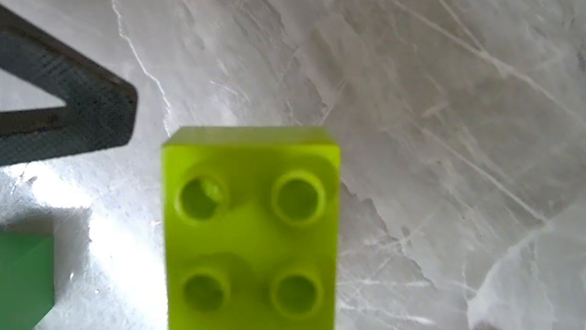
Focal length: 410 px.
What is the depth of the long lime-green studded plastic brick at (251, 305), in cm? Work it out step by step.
Actual size ≈ 3.0 cm
Edge pixels: (168, 305), (333, 305)
Size in the image = 333 - 168 = 165 px
Distance from the camera = focal length · actual size / size in the image = 410 · 3.0 / 165 = 7.5 cm
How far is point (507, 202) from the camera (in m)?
0.173
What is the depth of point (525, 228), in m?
0.174
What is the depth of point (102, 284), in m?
0.184
